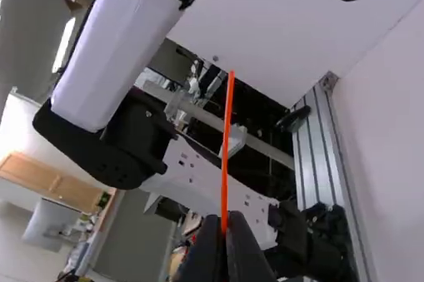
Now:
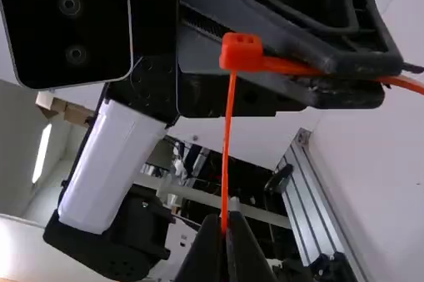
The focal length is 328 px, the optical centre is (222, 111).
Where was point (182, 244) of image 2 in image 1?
[181, 163]
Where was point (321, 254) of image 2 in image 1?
[319, 202]
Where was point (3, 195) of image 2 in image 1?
[24, 78]
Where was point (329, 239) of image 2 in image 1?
[331, 190]
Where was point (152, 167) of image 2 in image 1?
[167, 81]
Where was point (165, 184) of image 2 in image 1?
[176, 99]
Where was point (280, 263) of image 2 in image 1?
[277, 203]
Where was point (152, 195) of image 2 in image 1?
[158, 107]
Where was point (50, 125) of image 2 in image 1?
[73, 18]
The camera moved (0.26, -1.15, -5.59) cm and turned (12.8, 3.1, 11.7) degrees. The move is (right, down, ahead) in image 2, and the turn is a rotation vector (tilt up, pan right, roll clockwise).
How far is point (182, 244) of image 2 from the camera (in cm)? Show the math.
Same point in image 1: (181, 163)
Lens distortion: small
Without the rotation = (181, 163) rotated by (-12.8, -3.1, -11.7) degrees = (180, 252)
Parallax in y = 252 - 244 = 8 px, too small to triangulate
Depth by eye: about 40.7 cm
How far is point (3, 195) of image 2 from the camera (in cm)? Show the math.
Same point in image 1: (24, 78)
Lens distortion: small
Without the rotation = (24, 78) rotated by (-12.8, -3.1, -11.7) degrees = (0, 196)
Parallax in x = 0 - 3 = -3 px, too small to triangulate
Depth by eye: about 386.8 cm
